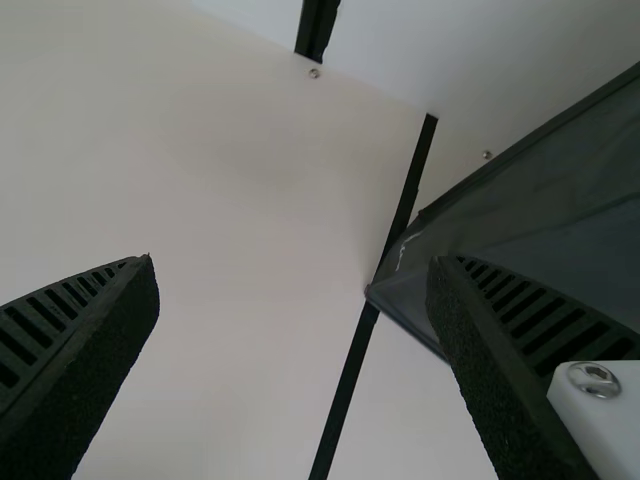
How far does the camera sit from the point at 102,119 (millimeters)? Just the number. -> 436
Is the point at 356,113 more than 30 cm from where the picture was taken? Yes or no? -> yes
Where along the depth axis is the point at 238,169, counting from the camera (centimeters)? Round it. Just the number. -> 45
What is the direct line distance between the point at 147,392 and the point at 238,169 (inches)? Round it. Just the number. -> 10
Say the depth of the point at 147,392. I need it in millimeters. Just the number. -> 370
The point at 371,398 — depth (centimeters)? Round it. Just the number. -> 41
